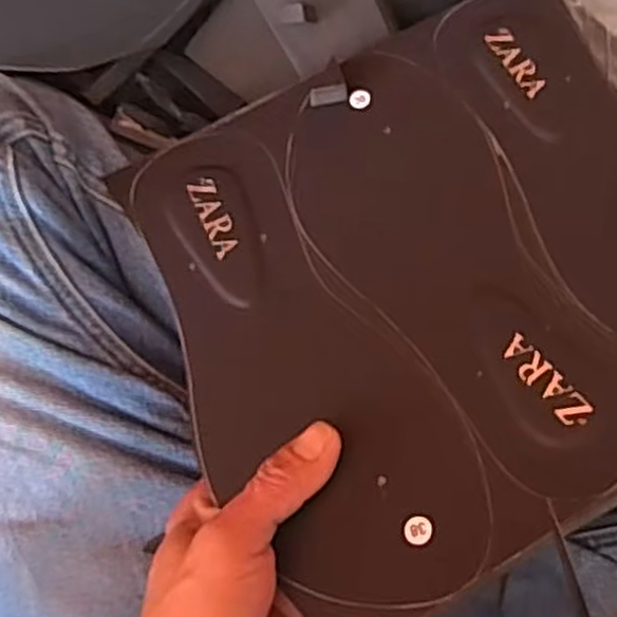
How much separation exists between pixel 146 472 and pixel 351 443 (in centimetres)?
12.2

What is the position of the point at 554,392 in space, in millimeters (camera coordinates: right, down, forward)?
(100, 34, 301)

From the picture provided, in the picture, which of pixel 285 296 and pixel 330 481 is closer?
pixel 330 481

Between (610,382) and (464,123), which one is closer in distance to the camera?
(610,382)

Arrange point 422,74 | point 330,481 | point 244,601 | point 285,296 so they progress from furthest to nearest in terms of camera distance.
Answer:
1. point 422,74
2. point 285,296
3. point 330,481
4. point 244,601

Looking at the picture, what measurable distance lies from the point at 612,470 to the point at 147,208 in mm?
242

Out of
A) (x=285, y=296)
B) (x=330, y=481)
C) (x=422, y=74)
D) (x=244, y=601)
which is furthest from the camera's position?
(x=422, y=74)

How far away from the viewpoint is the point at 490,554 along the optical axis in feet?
0.910

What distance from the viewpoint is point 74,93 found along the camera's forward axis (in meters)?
0.416

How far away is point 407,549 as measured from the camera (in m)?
0.286

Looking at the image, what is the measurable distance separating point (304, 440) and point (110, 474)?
12.3 centimetres

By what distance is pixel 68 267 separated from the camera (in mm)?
371

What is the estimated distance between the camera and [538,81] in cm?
37.0

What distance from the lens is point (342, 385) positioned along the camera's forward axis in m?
0.327

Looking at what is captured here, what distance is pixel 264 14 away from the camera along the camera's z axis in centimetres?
40.7

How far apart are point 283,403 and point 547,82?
205mm

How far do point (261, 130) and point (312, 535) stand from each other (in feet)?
0.663

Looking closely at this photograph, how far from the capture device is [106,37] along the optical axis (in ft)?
1.324

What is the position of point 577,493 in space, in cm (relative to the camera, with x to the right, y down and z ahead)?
(10.2, 7.0, 27.9)

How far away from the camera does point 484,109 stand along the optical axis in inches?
14.62

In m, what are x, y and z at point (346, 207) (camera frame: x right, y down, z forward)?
(0.019, -0.049, 0.366)

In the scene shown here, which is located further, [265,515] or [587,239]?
[587,239]

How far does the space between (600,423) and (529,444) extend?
2.9 cm
